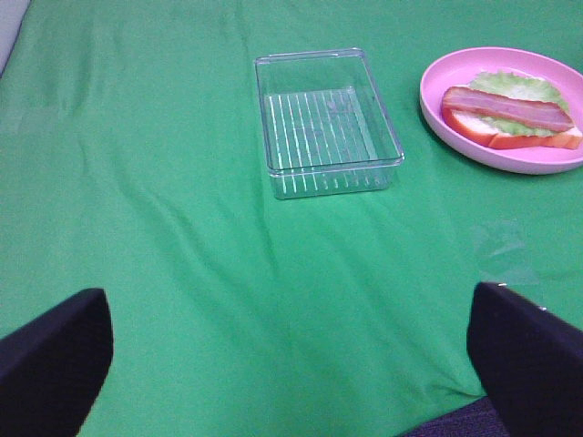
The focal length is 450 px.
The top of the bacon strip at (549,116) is 3.2 centimetres above the work surface.
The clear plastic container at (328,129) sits 52.9 centimetres from the camera.
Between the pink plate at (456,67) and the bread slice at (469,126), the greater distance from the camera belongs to the pink plate.
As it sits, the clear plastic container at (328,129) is 4.9 centimetres tall.
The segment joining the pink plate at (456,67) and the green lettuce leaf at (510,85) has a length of 7.1 centimetres.
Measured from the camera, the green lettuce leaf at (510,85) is 53.7 centimetres away.
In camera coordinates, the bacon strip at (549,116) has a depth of 49.9 centimetres.
